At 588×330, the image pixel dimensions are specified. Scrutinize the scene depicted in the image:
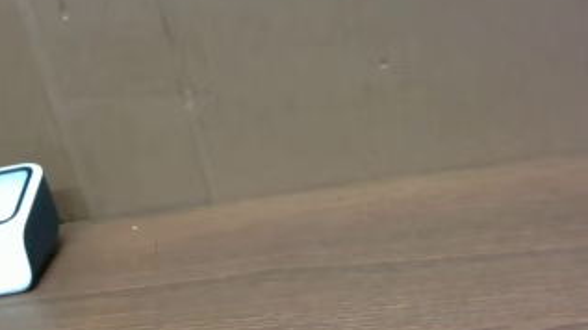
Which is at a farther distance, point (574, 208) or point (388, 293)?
point (574, 208)

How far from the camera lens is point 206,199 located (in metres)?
0.656

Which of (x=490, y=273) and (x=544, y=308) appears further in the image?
(x=490, y=273)

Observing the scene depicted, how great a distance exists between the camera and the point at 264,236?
55.6 centimetres

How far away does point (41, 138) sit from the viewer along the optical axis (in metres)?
0.642

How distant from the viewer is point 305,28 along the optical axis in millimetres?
582

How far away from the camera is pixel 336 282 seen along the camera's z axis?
0.462 meters

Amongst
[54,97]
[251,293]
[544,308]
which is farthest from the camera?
[54,97]

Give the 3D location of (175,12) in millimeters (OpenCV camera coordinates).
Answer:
(-115, -145, 582)

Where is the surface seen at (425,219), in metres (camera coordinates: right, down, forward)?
(0.112, 0.048, 0.536)

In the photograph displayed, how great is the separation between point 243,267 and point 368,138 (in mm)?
196

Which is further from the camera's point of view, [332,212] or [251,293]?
[332,212]

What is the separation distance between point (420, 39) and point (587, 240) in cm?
22.7

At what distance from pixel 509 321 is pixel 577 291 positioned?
0.054 m

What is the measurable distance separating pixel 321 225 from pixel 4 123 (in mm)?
369

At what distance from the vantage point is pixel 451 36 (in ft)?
1.899

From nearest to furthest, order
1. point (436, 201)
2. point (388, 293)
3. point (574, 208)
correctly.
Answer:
point (388, 293), point (574, 208), point (436, 201)

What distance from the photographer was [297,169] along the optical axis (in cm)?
63.5

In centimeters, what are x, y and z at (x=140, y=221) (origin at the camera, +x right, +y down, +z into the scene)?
(-16.8, 6.1, 63.9)

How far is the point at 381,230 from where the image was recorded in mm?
531

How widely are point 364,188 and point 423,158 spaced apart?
0.065 m

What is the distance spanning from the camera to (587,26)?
570 mm

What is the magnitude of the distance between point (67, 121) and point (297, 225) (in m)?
0.276
